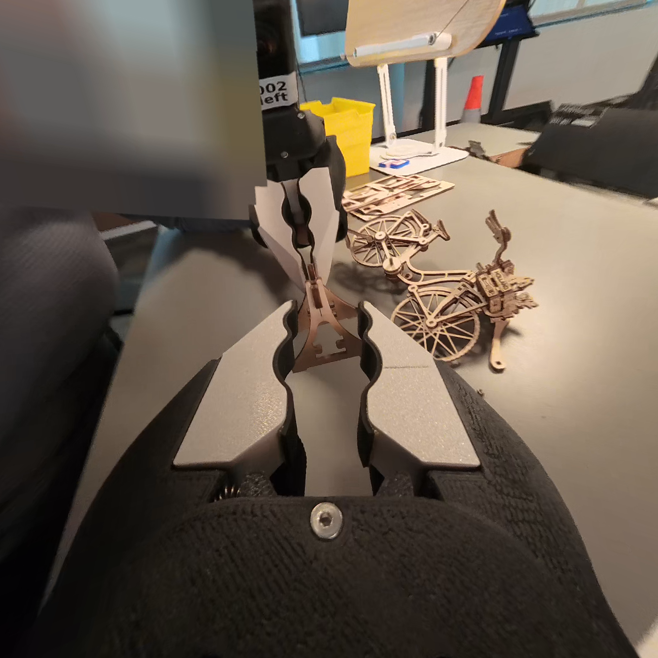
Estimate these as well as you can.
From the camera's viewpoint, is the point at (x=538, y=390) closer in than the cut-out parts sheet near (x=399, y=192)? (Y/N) Y
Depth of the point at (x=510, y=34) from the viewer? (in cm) 114.9 cm
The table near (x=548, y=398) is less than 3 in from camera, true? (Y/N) N
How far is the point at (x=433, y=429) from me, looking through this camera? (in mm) 71 mm
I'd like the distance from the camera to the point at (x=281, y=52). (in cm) 17.6 cm
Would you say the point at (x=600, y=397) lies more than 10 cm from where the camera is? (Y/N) Y
